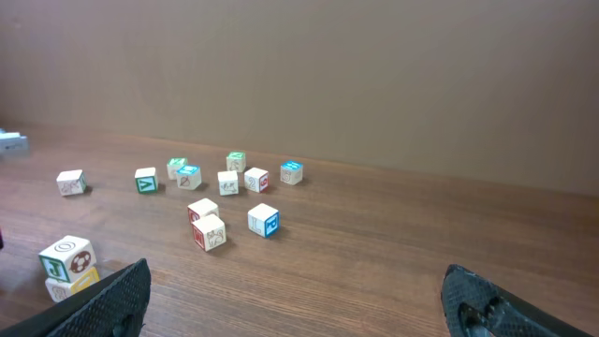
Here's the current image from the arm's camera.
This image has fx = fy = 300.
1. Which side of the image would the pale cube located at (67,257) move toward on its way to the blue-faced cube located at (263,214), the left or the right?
Right
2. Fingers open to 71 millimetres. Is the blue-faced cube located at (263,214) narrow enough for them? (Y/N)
Y
